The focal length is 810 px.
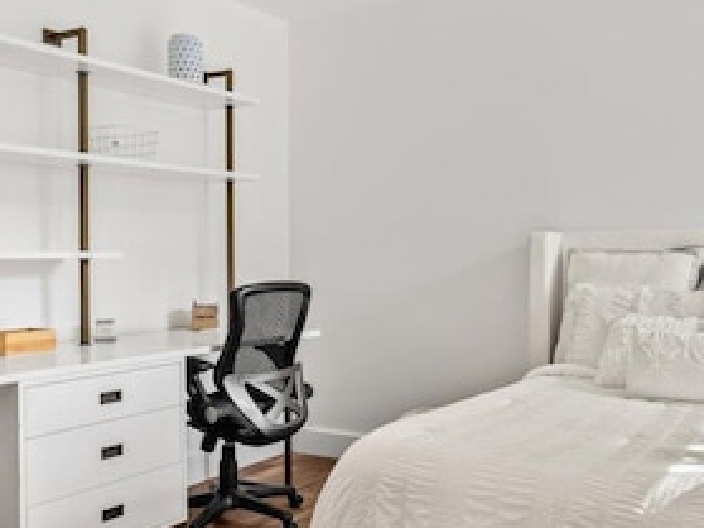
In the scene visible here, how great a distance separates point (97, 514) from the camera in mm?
2836

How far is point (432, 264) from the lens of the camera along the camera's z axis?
4.23 meters

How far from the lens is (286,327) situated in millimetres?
3315

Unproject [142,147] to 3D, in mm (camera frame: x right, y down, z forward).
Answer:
(-958, -537, 3926)

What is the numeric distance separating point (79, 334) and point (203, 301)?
761 millimetres

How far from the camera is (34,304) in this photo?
3.49 metres

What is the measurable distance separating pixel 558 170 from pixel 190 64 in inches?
69.7

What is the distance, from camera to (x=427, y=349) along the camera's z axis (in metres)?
4.23

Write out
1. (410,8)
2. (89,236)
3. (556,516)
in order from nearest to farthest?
(556,516) < (89,236) < (410,8)

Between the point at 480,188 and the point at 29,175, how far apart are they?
2.05 m

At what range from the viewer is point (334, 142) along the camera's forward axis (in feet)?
15.1

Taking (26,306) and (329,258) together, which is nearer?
(26,306)

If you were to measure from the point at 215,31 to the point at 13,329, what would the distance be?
1.86 m

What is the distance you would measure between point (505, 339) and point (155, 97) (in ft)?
6.73

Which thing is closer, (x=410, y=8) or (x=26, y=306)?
(x=26, y=306)

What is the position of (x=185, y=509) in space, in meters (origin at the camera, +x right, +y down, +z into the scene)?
(-0.63, 0.95, 3.18)

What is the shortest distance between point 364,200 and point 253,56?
3.27 feet

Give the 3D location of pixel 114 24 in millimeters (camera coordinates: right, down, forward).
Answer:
(-1048, -1075, 3820)

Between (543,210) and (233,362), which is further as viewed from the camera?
(543,210)

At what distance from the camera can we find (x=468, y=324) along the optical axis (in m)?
4.09

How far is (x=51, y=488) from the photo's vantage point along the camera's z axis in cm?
268

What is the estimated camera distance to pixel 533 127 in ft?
12.8

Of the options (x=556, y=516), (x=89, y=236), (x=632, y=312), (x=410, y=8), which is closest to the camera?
(x=556, y=516)
